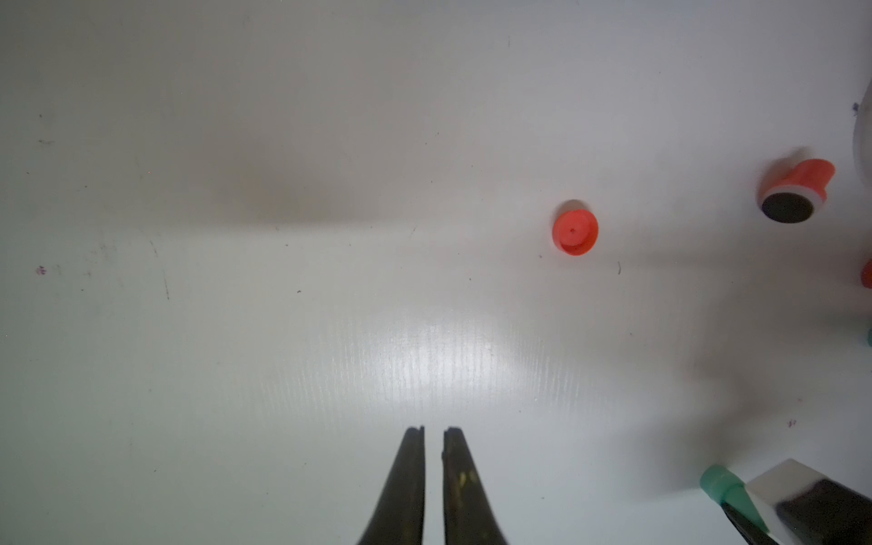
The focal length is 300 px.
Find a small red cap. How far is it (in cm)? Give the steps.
Position in the image: (577, 228)
Edge pixels: (552, 232), (598, 232)
Span in the image = 598 - 552 = 46 px
True span ~ 2.9 cm
Depth = focal length * true span / span in the image = 300 * 2.9 / 46 = 18.9 cm
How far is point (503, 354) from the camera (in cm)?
20.3
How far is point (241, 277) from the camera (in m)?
0.171
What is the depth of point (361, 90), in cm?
15.9
